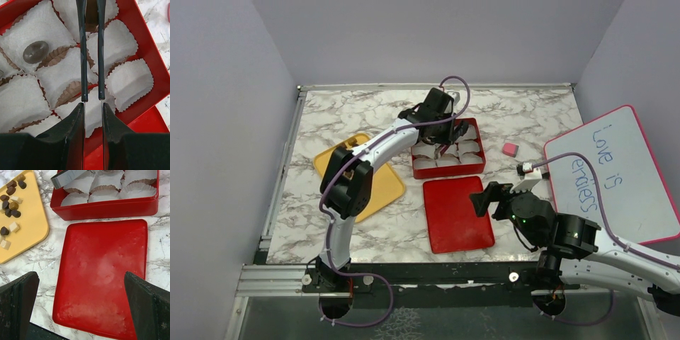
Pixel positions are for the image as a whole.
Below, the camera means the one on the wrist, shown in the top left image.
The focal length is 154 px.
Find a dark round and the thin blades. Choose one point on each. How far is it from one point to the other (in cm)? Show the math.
Dark round: at (35, 52), depth ≈ 20.1 cm
Thin blades: at (82, 53), depth ≈ 14.1 cm
Difference across the image ≈ 7.0 cm
Depth difference = 20.1 - 14.1 = 6.0 cm
Distance = √(difference across the image² + depth difference²) = √(7.0² + 6.0²) = 9.2 cm
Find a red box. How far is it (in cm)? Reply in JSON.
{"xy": [158, 76], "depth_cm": 24.2}
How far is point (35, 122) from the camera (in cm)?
21.5
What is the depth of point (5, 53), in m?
0.20
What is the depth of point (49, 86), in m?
0.22
